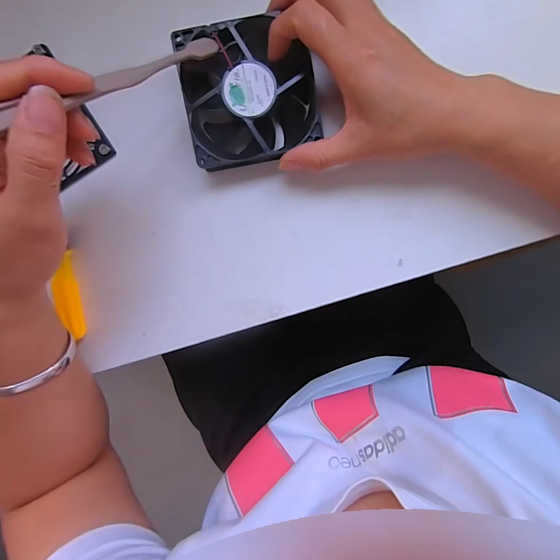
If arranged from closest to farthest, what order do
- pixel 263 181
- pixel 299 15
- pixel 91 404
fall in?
pixel 299 15 < pixel 263 181 < pixel 91 404

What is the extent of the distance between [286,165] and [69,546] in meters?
0.31

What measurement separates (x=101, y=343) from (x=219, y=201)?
0.16 meters

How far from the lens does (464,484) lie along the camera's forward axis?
0.20 meters

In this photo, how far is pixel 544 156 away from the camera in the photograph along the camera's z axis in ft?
0.69

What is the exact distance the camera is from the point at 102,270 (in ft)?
0.97

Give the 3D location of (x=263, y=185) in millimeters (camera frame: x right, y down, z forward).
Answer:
(-13, -75, 274)

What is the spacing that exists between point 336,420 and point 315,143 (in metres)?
0.22

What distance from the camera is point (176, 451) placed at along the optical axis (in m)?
0.98

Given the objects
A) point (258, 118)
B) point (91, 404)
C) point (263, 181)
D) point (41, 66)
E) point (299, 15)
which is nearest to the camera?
point (41, 66)

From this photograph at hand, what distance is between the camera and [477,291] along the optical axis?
0.51 meters

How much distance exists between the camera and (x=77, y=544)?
25.9 centimetres

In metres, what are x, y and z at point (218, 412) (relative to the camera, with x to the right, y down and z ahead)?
(-0.089, 0.192, 0.519)

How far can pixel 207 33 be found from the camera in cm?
23.3

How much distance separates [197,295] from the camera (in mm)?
297

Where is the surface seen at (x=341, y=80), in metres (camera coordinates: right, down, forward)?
(0.038, -0.123, 0.208)

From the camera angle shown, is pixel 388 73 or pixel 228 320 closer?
pixel 388 73

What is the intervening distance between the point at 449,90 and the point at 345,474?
27.3cm

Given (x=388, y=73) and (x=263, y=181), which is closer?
(x=388, y=73)

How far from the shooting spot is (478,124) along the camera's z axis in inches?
8.15

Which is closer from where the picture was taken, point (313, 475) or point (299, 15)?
point (299, 15)

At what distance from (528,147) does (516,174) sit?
2.3 cm

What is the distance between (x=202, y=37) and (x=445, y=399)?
0.31 m
